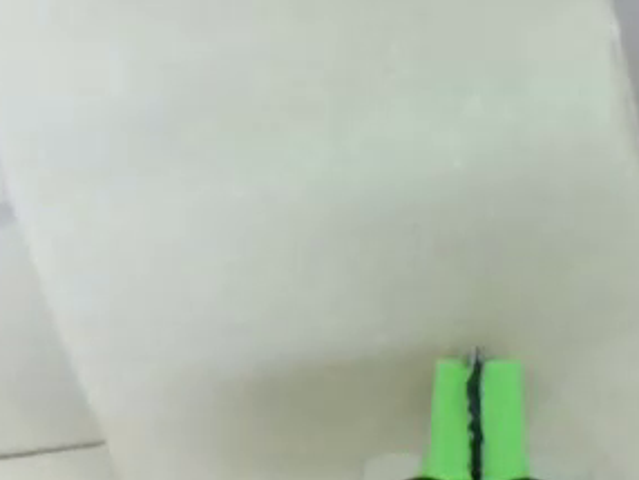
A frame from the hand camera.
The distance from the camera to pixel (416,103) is 14.5 cm.
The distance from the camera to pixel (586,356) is 15.3 cm.
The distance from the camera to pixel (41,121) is 15.8 cm.
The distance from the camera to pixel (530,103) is 14.1 cm.
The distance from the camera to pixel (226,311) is 16.2 cm.
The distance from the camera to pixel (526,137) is 14.3 cm.
